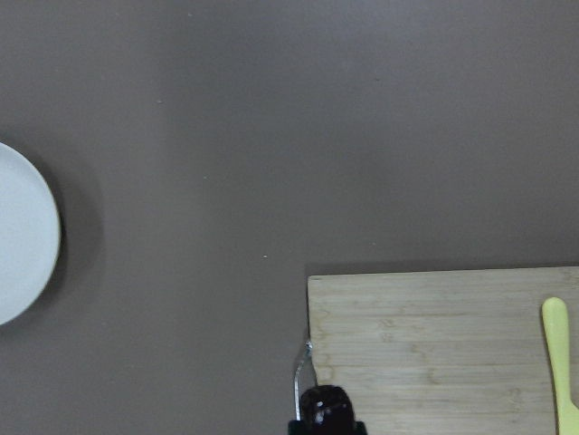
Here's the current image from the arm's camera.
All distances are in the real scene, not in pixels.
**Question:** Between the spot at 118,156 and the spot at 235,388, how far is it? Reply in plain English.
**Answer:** Best guess: 28 cm.

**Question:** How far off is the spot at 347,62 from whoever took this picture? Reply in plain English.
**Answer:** The depth is 44 cm.

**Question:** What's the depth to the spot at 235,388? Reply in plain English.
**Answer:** Around 45 cm.

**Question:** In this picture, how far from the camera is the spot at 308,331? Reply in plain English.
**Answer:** About 46 cm.

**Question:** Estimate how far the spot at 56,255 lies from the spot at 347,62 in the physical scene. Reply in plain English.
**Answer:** I get 37 cm.

